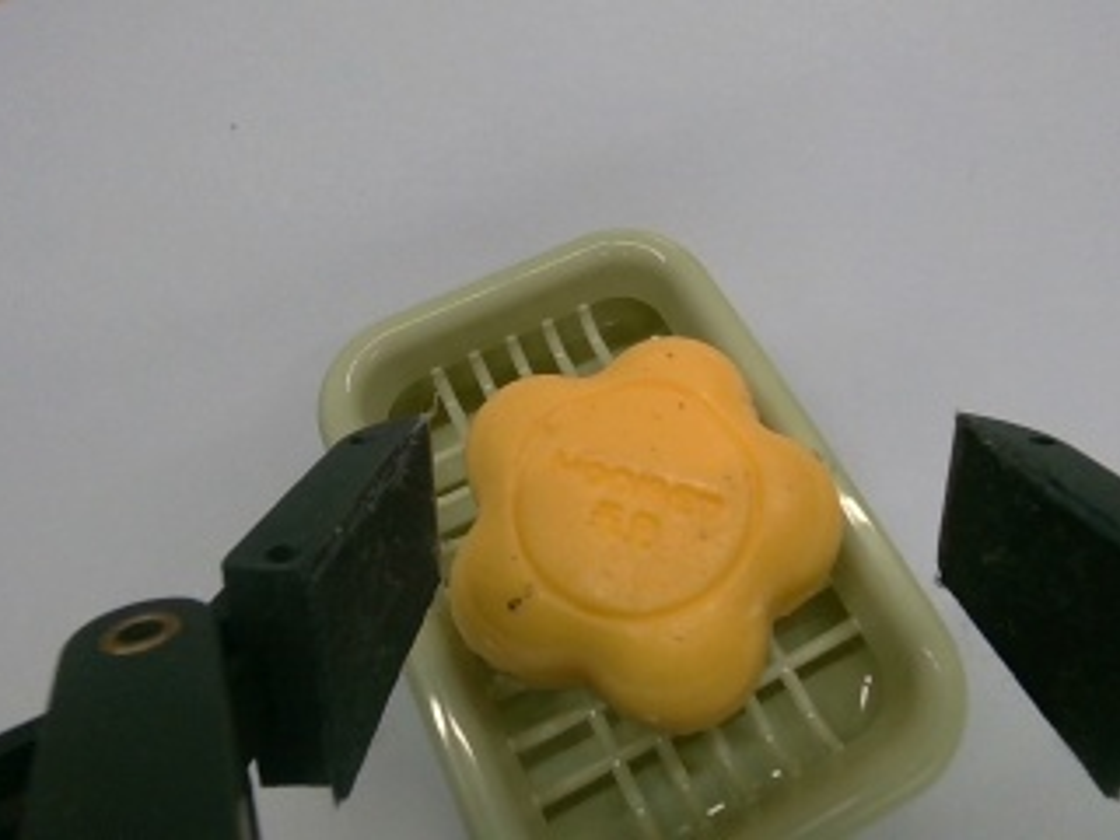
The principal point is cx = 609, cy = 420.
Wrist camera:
Input: Estimate the offset from the camera to the orange flower-shaped soap in inches, expressed along x right, y up, z forward.
Output: 0.3, -0.7, 4.6
